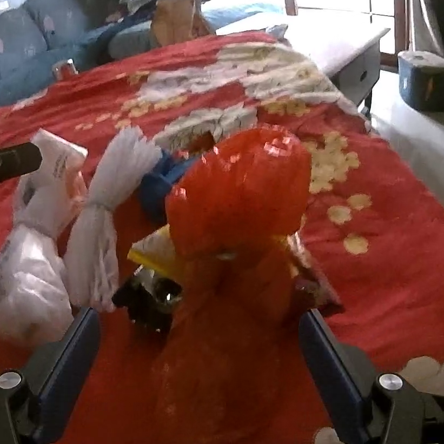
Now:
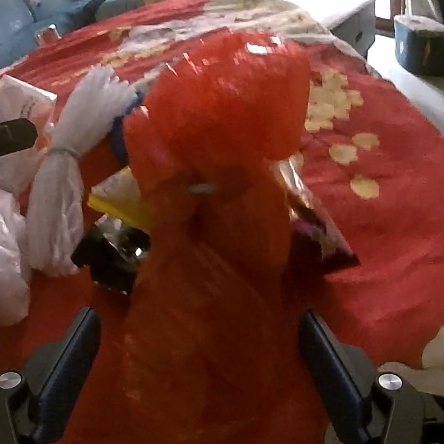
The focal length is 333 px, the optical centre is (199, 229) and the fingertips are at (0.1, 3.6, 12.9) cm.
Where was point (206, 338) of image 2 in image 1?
[225, 368]
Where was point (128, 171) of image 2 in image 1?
[165, 234]
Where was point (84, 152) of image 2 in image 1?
[116, 205]
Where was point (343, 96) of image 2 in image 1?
[342, 158]
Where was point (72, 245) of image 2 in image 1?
[110, 288]
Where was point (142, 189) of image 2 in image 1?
[179, 253]
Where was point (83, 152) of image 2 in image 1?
[115, 205]
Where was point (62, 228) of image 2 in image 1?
[100, 273]
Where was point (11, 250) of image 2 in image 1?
[61, 290]
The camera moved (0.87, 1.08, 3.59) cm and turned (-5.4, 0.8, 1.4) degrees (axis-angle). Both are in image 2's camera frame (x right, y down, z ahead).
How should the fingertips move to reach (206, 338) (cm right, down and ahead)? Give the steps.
Same point in image 1: (225, 368)
Lens distortion: too large to triangulate
Depth: about 9.8 cm
Right of the camera = (x - centre x) * depth / focal length = (206 - 199) * 9.8 / 333 = 0.2 cm
Down from the camera = (y - centre y) * depth / focal length = (338 - 229) * 9.8 / 333 = 3.2 cm
Offset = (right, down, depth) - fingertips = (0.2, 3.2, 9.8) - (0.1, 3.6, 12.9) = (0.1, -0.4, -3.1) cm
Between the fingers? maybe
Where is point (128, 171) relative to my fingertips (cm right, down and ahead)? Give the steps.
Same point in image 1: (165, 234)
Lens distortion: too large to triangulate
Depth: about 14.2 cm
Right of the camera = (x - centre x) * depth / focal length = (128 - 199) * 14.2 / 333 = -3.0 cm
Down from the camera = (y - centre y) * depth / focal length = (171 - 229) * 14.2 / 333 = -2.5 cm
Offset = (right, down, depth) - fingertips = (-3.0, -2.5, 14.2) - (0.1, 3.6, 12.9) = (-3.1, -6.1, 1.3) cm
Between the fingers? no
